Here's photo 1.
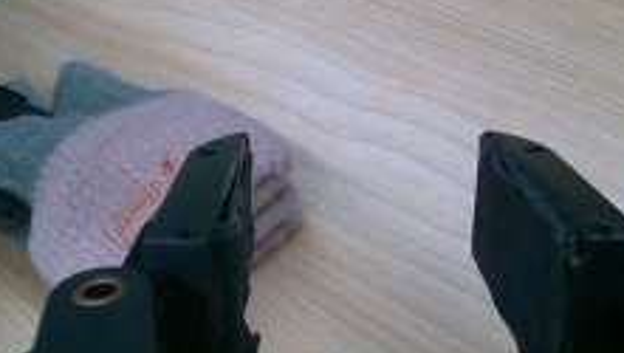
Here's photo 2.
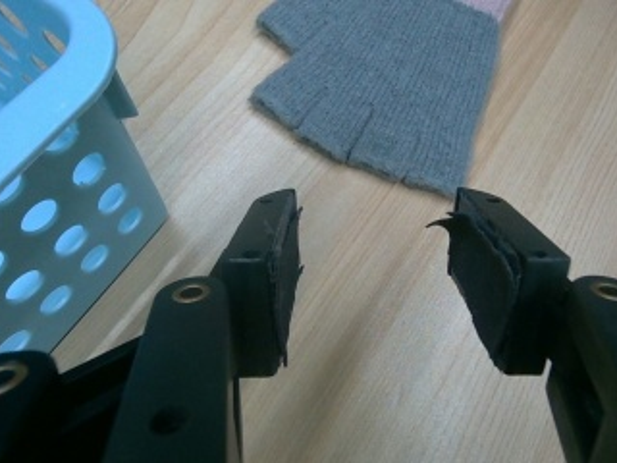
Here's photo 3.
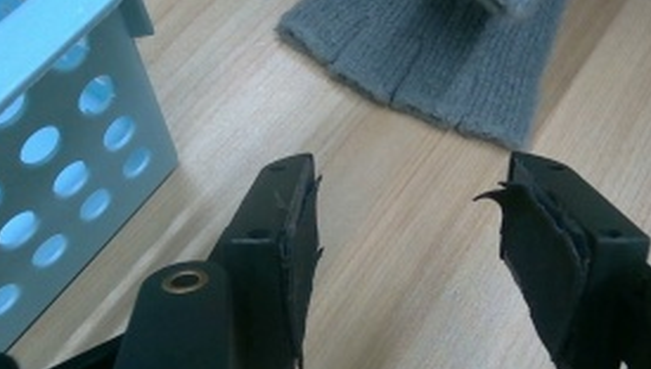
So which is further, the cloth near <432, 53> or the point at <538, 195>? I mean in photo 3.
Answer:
the cloth near <432, 53>
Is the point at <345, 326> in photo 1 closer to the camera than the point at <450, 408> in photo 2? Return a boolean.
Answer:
false
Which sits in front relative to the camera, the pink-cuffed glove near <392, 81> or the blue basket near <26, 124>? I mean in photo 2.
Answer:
the blue basket
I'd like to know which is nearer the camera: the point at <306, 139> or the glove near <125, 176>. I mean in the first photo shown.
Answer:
the glove near <125, 176>
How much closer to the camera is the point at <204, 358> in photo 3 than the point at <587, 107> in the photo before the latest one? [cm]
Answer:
12.4 cm
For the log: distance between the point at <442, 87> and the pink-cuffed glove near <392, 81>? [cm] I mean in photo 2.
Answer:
2.3 cm
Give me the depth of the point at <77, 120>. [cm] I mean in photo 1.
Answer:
21.9 cm
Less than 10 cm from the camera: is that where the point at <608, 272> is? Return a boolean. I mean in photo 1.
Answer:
true
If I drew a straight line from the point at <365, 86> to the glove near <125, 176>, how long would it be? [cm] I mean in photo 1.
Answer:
10.1 cm
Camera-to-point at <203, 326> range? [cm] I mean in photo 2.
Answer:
6.8 cm
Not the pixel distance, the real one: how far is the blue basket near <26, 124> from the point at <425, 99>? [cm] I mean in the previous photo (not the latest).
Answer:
14.6 cm
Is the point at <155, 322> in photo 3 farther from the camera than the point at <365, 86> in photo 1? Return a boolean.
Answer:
false
